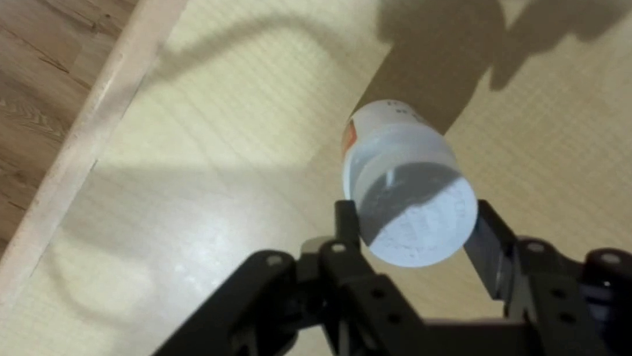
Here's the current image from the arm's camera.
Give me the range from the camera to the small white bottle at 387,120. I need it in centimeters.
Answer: Along the camera's viewing axis, the small white bottle at 387,120 is 18 cm out.
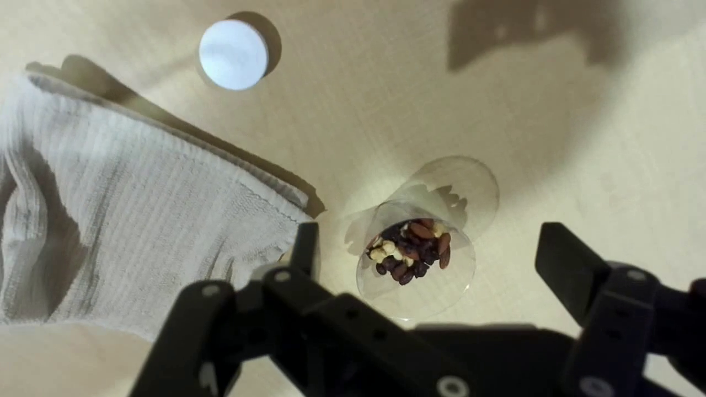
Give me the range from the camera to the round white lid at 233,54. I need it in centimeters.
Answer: Along the camera's viewing axis, the round white lid at 233,54 is 27 cm out.
